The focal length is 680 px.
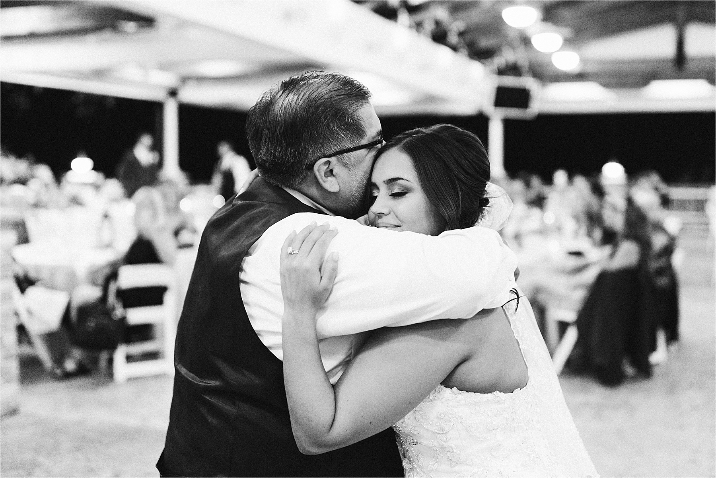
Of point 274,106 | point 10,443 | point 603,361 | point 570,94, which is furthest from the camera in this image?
point 570,94

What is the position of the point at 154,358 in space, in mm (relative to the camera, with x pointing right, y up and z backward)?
(-1639, -962, -5492)

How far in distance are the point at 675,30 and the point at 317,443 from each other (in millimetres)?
15464

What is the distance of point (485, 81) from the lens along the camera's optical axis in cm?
1595

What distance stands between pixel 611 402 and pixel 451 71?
10146 mm

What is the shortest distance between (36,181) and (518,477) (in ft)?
30.9

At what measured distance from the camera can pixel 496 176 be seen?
35.7 feet

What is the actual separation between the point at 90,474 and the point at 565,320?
3.63m

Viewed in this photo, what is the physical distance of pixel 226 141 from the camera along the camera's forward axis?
57.6 ft

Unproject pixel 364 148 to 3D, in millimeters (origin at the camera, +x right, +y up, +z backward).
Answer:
(13, 170, -1285)

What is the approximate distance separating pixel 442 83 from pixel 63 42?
6851mm

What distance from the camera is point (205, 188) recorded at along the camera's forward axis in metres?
13.5

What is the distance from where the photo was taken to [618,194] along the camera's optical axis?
6695 millimetres

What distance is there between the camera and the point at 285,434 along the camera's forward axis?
117cm

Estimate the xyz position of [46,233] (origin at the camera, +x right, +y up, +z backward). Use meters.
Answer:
(-2.97, 0.05, -6.51)

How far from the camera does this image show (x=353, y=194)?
132 centimetres

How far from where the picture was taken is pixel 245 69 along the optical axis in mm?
12117

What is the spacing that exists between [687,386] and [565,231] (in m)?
2.56

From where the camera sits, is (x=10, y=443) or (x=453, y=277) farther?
(x=10, y=443)

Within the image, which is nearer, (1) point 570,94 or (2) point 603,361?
(2) point 603,361

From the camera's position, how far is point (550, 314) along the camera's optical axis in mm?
5477

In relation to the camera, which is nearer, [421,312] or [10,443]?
[421,312]

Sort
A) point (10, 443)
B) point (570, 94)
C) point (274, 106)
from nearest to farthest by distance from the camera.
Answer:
point (274, 106) < point (10, 443) < point (570, 94)
